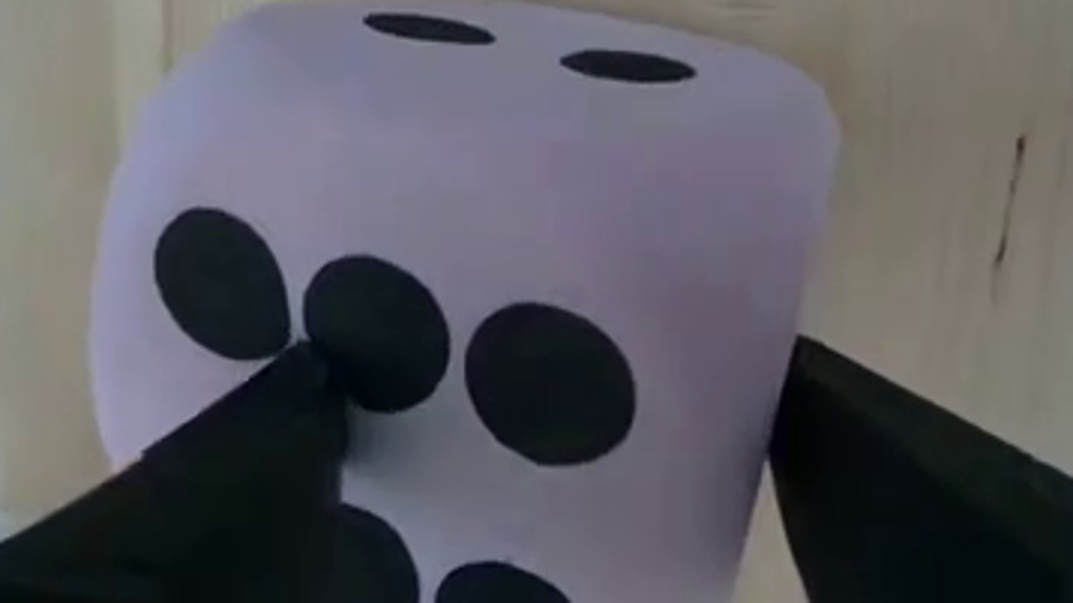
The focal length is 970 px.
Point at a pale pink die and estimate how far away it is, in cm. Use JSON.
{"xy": [457, 367], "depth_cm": 8.7}
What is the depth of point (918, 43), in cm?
9.3
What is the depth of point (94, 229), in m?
0.144
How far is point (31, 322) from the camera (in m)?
0.159
